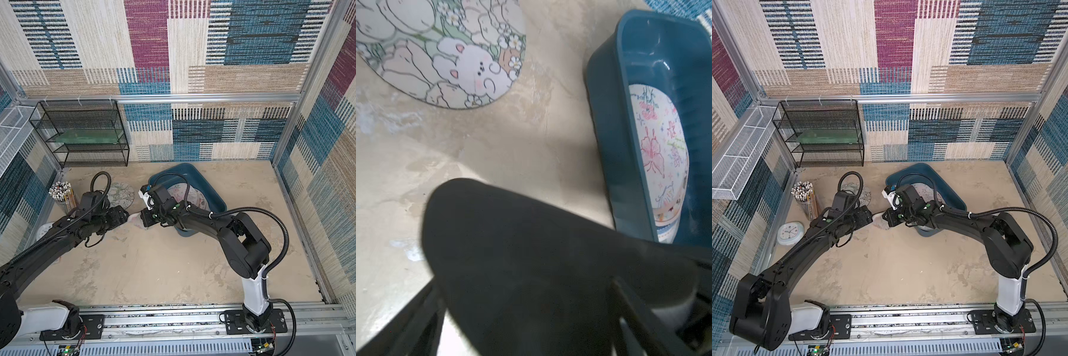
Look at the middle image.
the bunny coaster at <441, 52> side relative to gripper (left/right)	left
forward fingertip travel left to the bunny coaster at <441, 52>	157 millimetres
